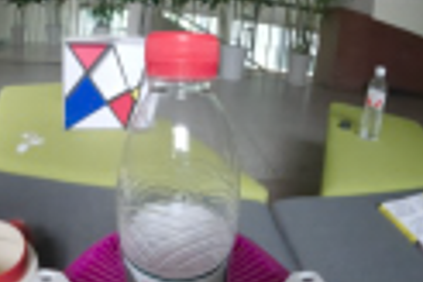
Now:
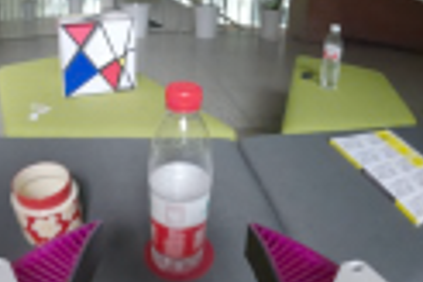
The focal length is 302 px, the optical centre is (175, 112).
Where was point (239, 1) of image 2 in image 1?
[266, 45]
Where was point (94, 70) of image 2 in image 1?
[101, 101]
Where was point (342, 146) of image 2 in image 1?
[393, 212]
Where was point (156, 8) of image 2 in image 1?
hidden
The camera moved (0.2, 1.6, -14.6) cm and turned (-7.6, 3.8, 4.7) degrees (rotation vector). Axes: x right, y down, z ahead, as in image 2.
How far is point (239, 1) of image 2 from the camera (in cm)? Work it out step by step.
In image 1: (266, 45)
Lens distortion: too large to triangulate
Depth by eye ≈ 510.0 cm
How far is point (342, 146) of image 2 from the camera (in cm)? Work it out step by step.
In image 1: (393, 212)
Lens distortion: too large to triangulate
Depth by eye ≈ 61.1 cm
